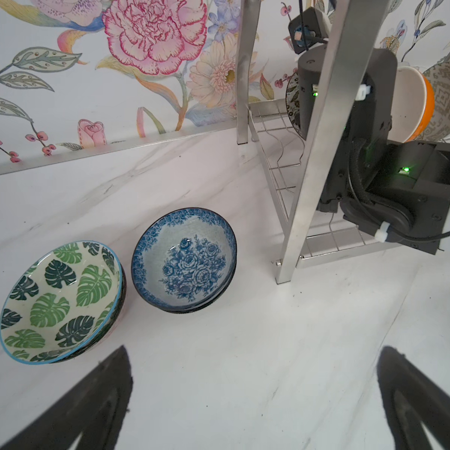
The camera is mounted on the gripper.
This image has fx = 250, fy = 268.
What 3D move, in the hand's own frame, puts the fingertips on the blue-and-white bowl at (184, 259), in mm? It's 91 millimeters left, 102 millimeters down and 207 millimeters forward in the gripper's frame.
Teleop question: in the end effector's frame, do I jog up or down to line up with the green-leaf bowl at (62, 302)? In the gripper's own frame, pointing straight at the green-leaf bowl at (62, 302) requires the gripper to move down.
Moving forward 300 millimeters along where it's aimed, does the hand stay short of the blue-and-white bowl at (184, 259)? No
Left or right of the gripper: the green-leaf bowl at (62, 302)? From what I can see, left.
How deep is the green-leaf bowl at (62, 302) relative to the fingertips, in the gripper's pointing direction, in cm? Roughly 16.4 centimeters ahead of the tips.
